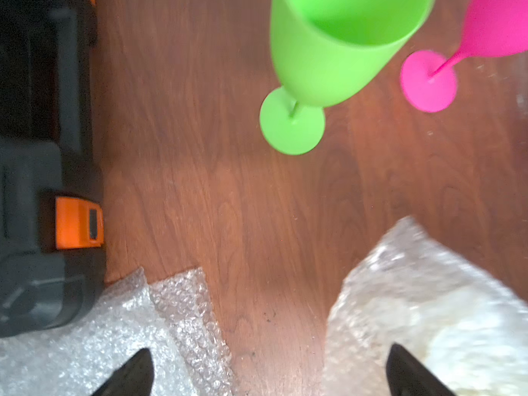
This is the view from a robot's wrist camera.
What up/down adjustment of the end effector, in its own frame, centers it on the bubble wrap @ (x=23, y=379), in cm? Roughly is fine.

13 down

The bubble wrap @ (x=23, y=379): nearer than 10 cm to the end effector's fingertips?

nope

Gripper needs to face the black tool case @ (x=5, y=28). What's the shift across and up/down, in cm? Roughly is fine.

20 left, 11 up

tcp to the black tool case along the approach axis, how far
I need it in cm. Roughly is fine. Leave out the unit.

17

